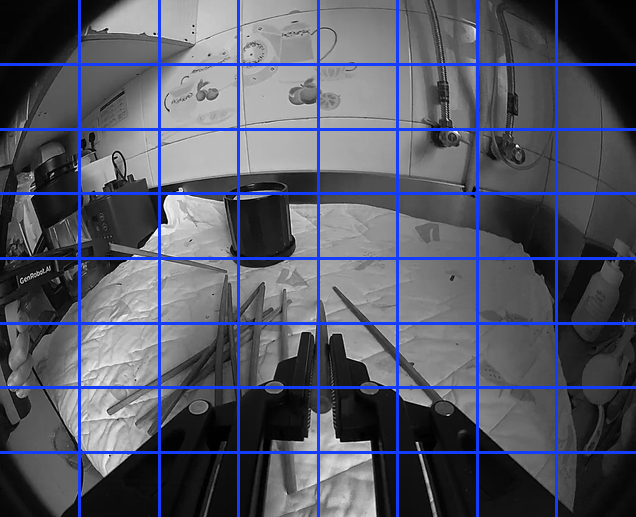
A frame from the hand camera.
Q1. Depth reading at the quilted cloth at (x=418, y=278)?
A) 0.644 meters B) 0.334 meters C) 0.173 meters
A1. B) 0.334 meters

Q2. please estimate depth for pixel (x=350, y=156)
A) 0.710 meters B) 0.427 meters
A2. B) 0.427 meters

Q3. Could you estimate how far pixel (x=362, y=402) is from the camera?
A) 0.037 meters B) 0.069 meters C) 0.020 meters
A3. B) 0.069 meters

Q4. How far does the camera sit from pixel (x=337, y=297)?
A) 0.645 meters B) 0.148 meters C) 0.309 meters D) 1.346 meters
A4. C) 0.309 meters

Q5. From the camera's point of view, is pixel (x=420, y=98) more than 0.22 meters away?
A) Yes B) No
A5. A) Yes

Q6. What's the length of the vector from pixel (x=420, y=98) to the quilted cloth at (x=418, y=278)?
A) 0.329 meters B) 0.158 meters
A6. A) 0.329 meters

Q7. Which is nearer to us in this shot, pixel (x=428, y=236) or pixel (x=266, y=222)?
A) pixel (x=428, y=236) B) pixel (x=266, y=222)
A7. B) pixel (x=266, y=222)

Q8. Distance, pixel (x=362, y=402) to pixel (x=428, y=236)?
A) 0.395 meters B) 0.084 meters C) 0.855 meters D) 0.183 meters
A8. A) 0.395 meters

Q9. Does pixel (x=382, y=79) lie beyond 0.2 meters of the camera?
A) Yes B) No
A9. A) Yes

